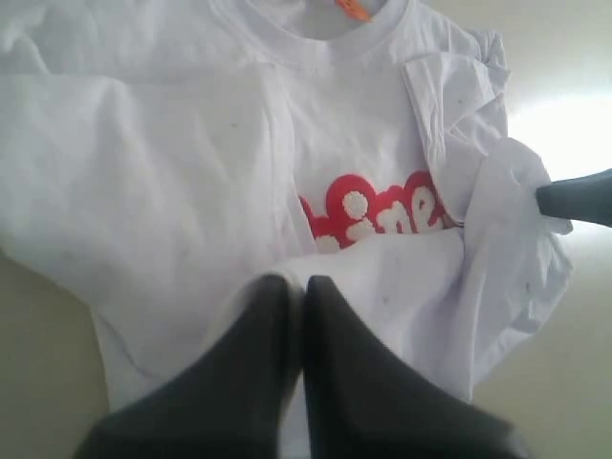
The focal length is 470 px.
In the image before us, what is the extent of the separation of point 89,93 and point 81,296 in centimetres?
8.7

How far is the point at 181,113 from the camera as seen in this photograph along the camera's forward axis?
23.0 centimetres

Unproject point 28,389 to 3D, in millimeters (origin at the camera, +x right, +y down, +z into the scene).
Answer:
(-106, 70, 183)

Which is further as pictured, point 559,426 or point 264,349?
point 559,426

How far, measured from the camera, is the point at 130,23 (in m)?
0.222

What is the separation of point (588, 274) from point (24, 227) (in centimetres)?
57.1

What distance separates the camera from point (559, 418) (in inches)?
17.74

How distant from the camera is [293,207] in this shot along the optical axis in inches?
10.74

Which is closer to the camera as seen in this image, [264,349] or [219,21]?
[264,349]

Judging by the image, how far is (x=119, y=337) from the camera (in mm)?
205

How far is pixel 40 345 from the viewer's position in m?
0.188

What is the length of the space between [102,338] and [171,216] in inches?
2.32

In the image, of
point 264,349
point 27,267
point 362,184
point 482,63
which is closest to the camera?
point 264,349

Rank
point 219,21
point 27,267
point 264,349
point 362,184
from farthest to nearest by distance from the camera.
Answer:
point 362,184 > point 219,21 > point 27,267 > point 264,349

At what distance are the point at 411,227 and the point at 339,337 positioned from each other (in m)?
0.268

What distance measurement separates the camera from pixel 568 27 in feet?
1.956

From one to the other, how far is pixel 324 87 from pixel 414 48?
90 mm

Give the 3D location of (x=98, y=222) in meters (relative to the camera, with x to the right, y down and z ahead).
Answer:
(-0.084, 0.006, 0.193)

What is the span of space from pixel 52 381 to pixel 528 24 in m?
0.548

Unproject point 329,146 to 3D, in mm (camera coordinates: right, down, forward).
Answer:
(16, -39, 297)

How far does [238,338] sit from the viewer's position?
0.084m

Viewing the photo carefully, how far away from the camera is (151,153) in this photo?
0.215 meters

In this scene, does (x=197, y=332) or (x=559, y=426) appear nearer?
(x=197, y=332)
